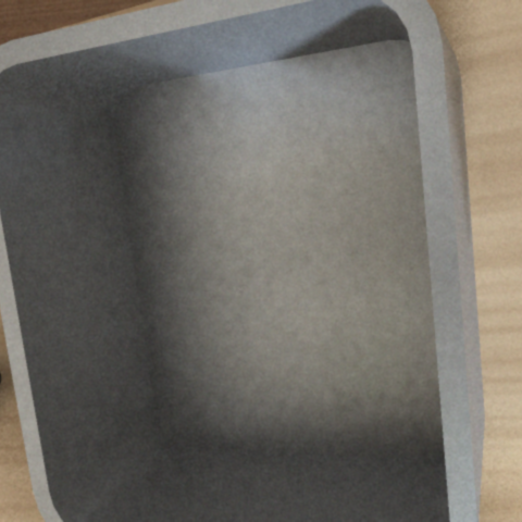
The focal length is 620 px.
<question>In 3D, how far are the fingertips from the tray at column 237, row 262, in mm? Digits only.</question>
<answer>66</answer>
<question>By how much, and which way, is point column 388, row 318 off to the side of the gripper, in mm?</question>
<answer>27 right</answer>
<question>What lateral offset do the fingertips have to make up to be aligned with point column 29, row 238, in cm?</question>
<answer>5.7 left</answer>
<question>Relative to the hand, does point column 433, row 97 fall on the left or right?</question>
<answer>right</answer>
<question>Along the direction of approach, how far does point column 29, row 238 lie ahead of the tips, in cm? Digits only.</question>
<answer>3.8</answer>
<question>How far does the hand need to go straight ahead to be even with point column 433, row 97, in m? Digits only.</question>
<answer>0.006</answer>
